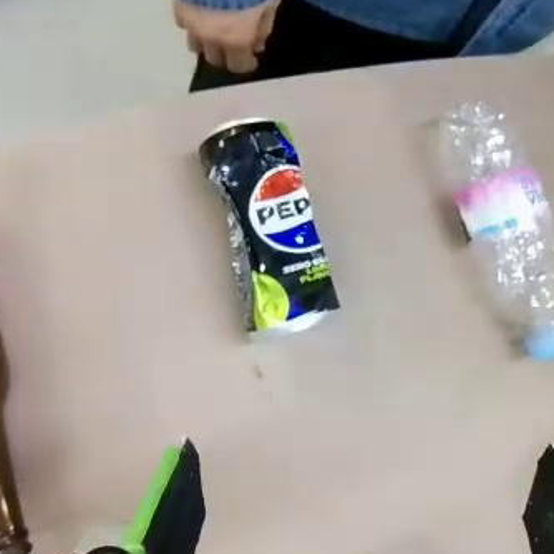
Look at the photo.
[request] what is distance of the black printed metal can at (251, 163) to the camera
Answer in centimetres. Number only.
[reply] 31.7
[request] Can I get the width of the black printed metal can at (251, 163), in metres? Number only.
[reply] 0.047
